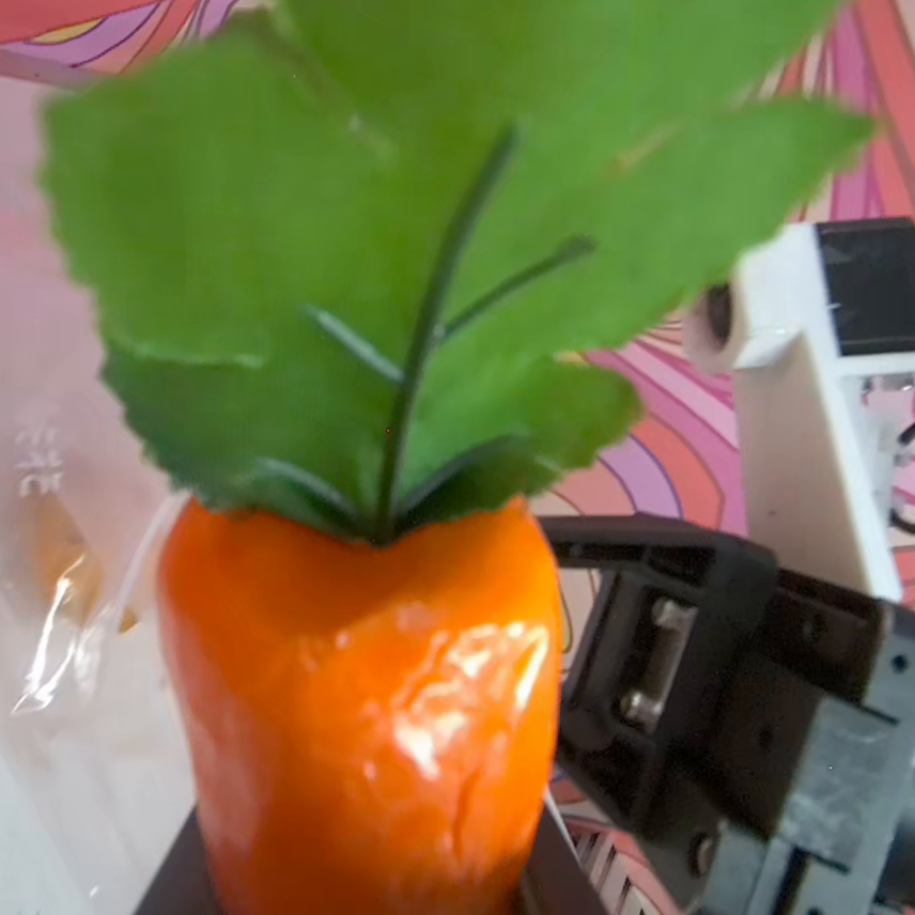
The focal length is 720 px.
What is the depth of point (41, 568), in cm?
37.7
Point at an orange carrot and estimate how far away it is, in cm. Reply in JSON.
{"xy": [362, 737], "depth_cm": 5.8}
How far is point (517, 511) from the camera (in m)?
0.069
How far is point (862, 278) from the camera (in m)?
0.167
